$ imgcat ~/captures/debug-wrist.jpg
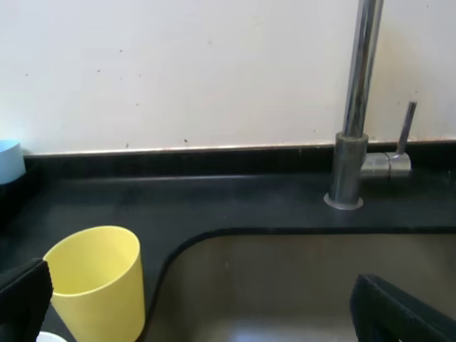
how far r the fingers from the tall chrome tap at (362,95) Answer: 32.7 centimeters.
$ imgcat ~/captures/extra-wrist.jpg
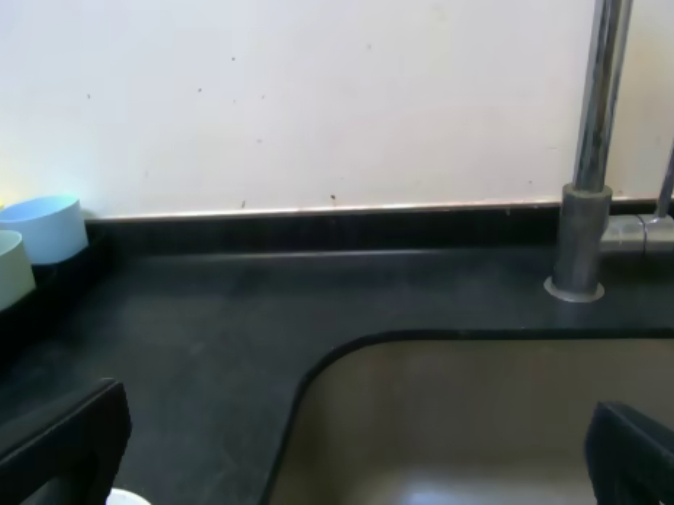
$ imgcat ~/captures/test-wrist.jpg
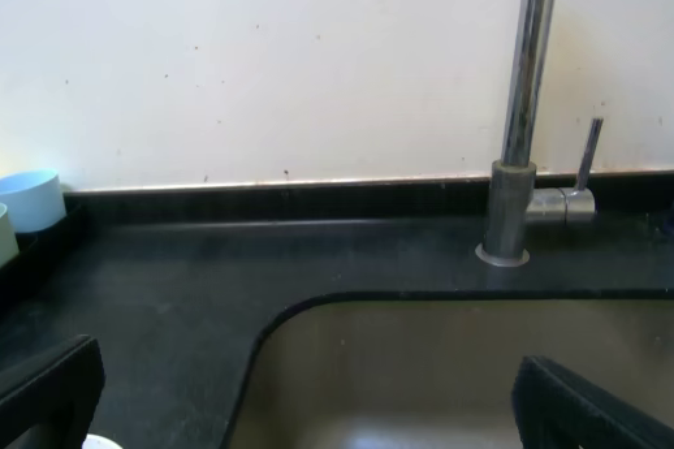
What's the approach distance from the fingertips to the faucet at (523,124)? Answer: 27.7 centimeters.
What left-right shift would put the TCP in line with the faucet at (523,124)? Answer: 17.3 centimeters to the right.
